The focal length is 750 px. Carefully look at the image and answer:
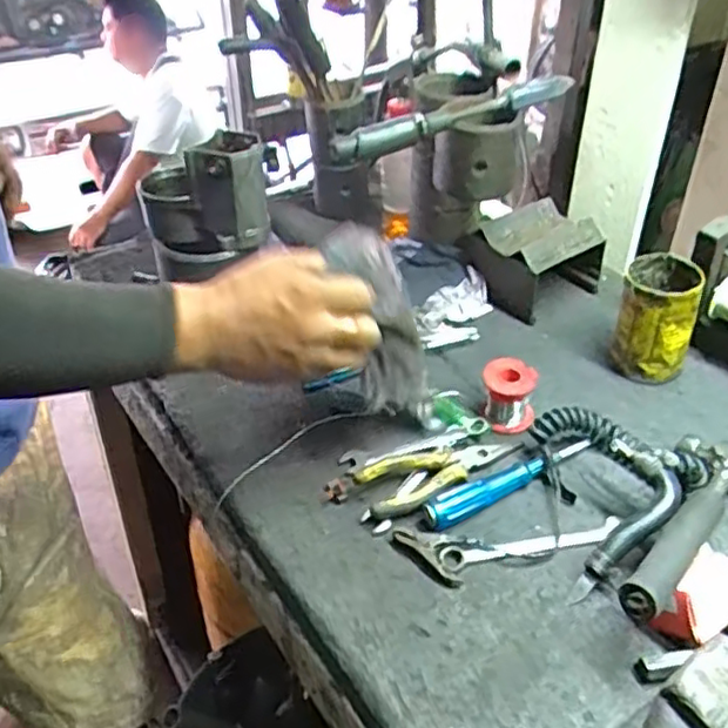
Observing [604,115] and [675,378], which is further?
[604,115]

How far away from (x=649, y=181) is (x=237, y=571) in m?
0.775

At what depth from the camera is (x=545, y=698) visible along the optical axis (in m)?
0.519

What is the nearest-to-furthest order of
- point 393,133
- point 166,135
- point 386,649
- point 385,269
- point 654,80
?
point 386,649 < point 385,269 < point 393,133 < point 654,80 < point 166,135

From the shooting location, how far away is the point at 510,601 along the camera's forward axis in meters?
0.586

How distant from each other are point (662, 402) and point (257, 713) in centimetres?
62.9

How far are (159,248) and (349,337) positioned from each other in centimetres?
32.3

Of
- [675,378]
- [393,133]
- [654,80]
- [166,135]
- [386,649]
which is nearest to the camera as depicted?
[386,649]

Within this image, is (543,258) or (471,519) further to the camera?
(543,258)

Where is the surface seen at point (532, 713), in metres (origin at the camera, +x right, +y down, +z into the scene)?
(0.115, 0.238, 0.511)

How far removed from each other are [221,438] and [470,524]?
0.902 feet

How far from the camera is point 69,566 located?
0.752 meters

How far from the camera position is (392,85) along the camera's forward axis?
1038 millimetres

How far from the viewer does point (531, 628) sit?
1.865 feet

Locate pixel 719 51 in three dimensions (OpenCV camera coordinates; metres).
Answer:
(0.565, -0.498, 1.192)

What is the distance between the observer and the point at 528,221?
0.906 meters

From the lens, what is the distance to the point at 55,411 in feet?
6.766

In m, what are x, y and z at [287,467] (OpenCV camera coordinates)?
(-0.074, 0.100, 0.719)

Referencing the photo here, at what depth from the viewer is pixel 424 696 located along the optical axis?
52.4 cm

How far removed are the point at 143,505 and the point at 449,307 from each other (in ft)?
2.670

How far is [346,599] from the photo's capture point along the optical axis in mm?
595

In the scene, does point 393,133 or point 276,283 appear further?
point 393,133

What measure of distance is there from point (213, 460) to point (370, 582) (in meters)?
0.220
